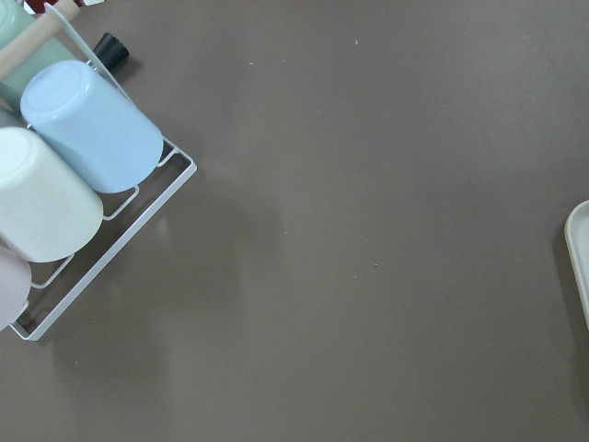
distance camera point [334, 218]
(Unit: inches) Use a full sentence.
In camera coordinates, point [334, 218] has a depth of 16.0 inches.
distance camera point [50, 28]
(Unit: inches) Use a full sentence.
In camera coordinates, point [50, 28] has a depth of 11.6 inches.
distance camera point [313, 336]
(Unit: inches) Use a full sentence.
In camera coordinates, point [313, 336] has a depth of 14.8 inches.
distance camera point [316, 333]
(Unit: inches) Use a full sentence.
In camera coordinates, point [316, 333] has a depth of 14.8 inches.
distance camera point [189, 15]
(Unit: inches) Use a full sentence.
In camera coordinates, point [189, 15] has a depth of 19.7 inches.
